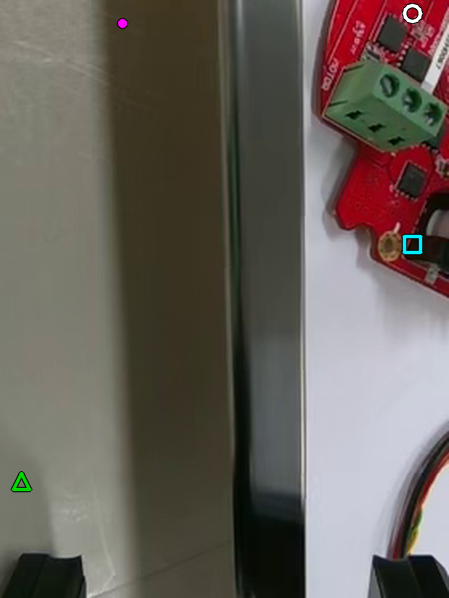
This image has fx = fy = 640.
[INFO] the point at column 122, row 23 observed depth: 9.6 cm.
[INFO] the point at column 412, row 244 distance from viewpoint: 12.7 cm.
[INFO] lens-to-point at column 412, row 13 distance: 11.8 cm.
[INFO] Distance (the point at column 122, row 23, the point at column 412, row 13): 5.7 cm.
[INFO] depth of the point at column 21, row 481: 10.4 cm.
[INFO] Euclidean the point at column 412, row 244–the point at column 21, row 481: 8.5 cm.
